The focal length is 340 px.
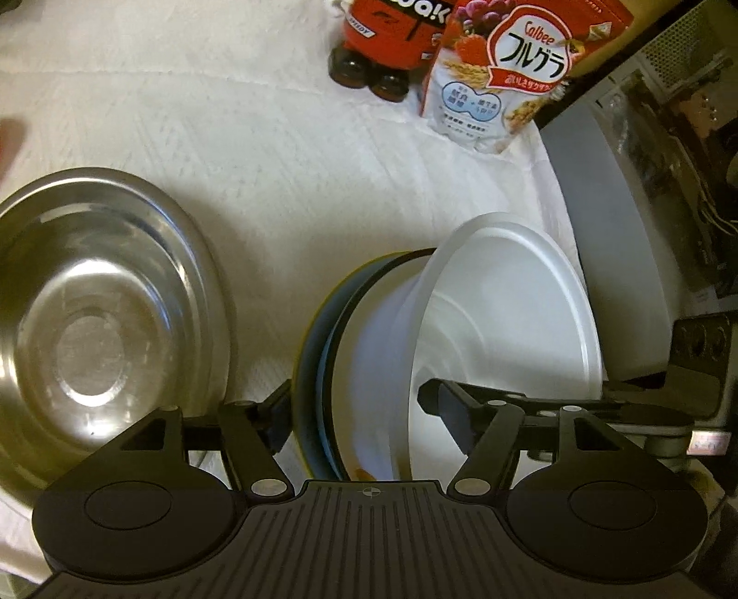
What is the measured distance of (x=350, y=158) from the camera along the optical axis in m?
0.268

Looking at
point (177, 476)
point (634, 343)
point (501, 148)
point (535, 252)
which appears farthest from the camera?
point (501, 148)

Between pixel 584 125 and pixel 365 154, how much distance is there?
10.72 inches

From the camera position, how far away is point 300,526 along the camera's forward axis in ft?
0.161

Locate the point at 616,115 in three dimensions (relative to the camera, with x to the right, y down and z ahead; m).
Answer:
(0.300, -0.227, 0.286)

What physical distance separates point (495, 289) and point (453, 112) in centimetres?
21.3

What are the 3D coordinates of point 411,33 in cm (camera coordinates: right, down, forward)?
(3.6, -22.9, 22.3)

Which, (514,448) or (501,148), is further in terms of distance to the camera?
(501,148)

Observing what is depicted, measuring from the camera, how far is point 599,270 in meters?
0.291

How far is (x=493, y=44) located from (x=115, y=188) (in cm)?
29.7

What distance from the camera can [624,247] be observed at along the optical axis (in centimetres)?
26.6

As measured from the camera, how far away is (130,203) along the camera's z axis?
0.438ft

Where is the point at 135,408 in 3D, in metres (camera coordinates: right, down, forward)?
(-0.128, 0.058, 0.152)

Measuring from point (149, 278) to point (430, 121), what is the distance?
298 millimetres

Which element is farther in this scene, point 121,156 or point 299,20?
point 299,20

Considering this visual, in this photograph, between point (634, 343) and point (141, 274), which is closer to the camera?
point (141, 274)

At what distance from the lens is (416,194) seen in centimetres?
28.6

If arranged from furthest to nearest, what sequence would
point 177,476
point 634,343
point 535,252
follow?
1. point 634,343
2. point 535,252
3. point 177,476

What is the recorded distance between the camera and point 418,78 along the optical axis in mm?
326

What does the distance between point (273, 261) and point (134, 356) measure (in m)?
0.107

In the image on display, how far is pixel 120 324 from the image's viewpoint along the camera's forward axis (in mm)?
157

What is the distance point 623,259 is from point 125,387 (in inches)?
16.10

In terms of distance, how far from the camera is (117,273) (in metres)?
0.161
